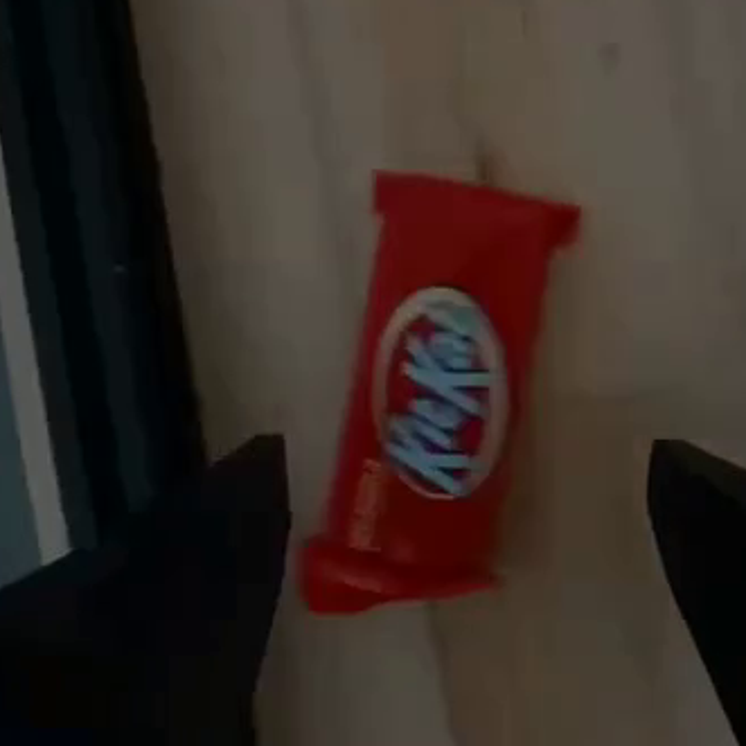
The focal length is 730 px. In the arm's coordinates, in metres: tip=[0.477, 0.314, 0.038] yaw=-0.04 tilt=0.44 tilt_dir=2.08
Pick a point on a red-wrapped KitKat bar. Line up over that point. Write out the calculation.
Red-wrapped KitKat bar: at (429, 395)
Where the gripper would land: (500, 464)
Error right in the image ≈ -0.011 m
Error up in the image ≈ 0.012 m
Image right, in the arm's axes = (cos(yaw), sin(yaw)) = (cos(-0.04), sin(-0.04)) = (0.999, -0.040)
Image up, in the arm's axes = (-sin(yaw), cos(yaw)) = (0.040, 0.999)
Move = error right × image right + error up × image up = -0.011 × (0.999, -0.040) + 0.012 × (0.040, 0.999) = (-0.011, 0.012) m
New position = tip + move = (0.477, 0.314) + (-0.011, 0.012) = (0.466, 0.326) m
Distance to move = √((-0.011)² + 0.012²) = 0.016 m
Lined up before moving (within 0.02 m)? 0.016 < 0.02, so yes
